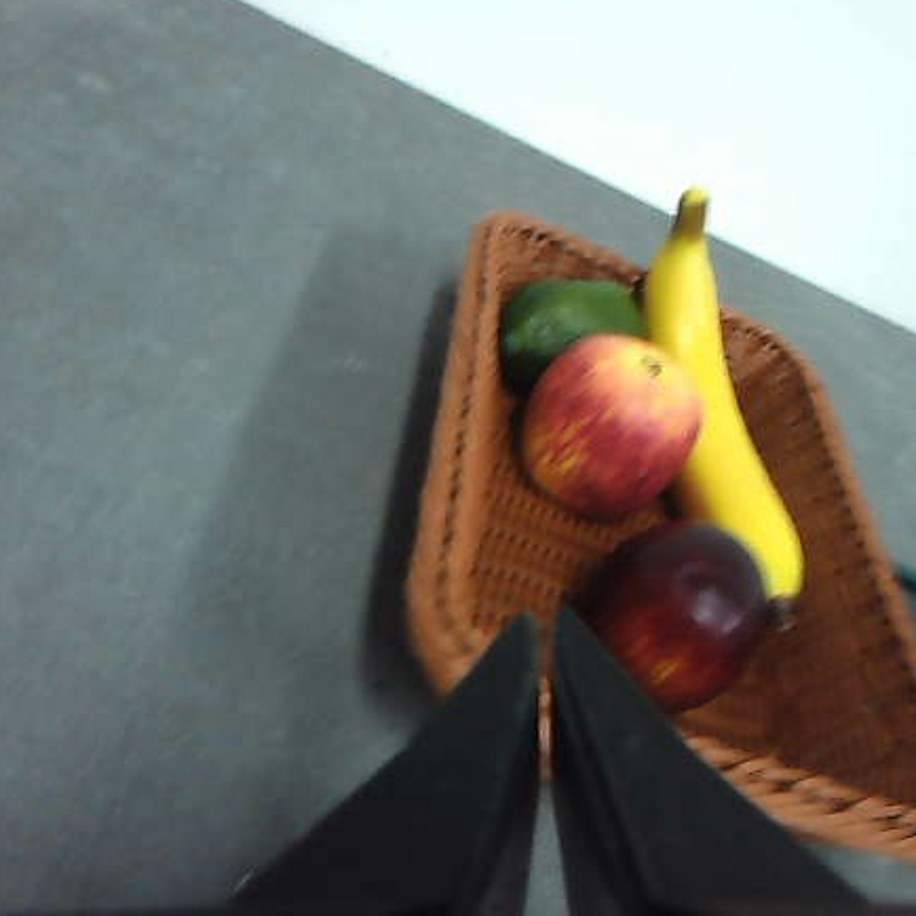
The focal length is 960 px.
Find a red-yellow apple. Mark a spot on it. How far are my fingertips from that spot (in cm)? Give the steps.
Where the fingertips would meet: pixel (553, 641), depth: about 12.3 cm
Red-yellow apple: pixel (617, 410), depth: about 36.3 cm
Ahead = object depth - fingertip depth = 36.3 - 12.3 = 24.0 cm
Right of the fingertips: about 2.6 cm
Down from the fingertips: about -3.0 cm
Distance = sqrt(ahead^2 + right^2 + down^2) = sqrt(24.0^2 + 2.6^2 + (-3.0)^2) = 24.3 cm
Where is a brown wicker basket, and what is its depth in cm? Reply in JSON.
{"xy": [836, 735], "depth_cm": 34.3}
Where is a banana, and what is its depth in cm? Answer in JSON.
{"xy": [724, 484], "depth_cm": 40.3}
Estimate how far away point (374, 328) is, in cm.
45.1
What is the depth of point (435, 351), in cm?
46.1
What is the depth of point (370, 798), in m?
0.08
